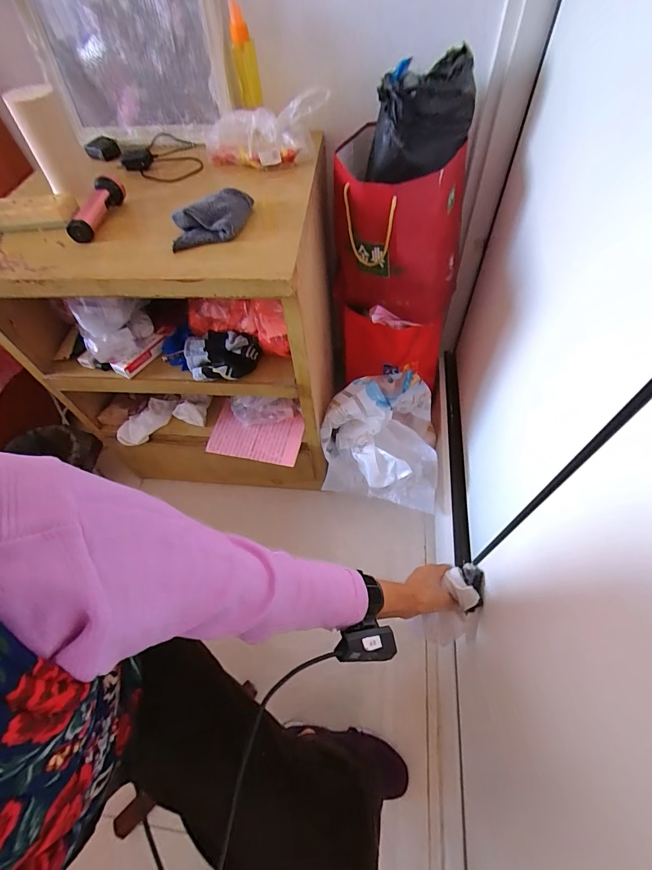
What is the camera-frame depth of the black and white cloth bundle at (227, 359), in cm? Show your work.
Opposite edges: (183, 355), (261, 353)
Actual span across the line of sight ~ 14.1 cm
Apparent span = sqrt((261 - 183)**2 + (355 - 353)**2) = 78 px
Focal length ~ 380 px
Depth = focal length * actual span / apparent span = 380 * 14.1 / 78 = 68.7 cm
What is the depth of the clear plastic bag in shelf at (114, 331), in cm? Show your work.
Opposite edges: (64, 300), (153, 332)
Actual span across the line of sight ~ 17.0 cm
Apparent span = sqrt((153 - 64)**2 + (332 - 300)**2) = 95 px
Depth = focal length * actual span / apparent span = 380 * 17.0 / 95 = 68.0 cm
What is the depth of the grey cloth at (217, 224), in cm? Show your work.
Opposite edges: (171, 219), (254, 201)
Actual span across the line of sight ~ 12.0 cm
Apparent span = sqrt((254 - 171)**2 + (219 - 201)**2) = 85 px
Depth = focal length * actual span / apparent span = 380 * 12.0 / 85 = 53.6 cm
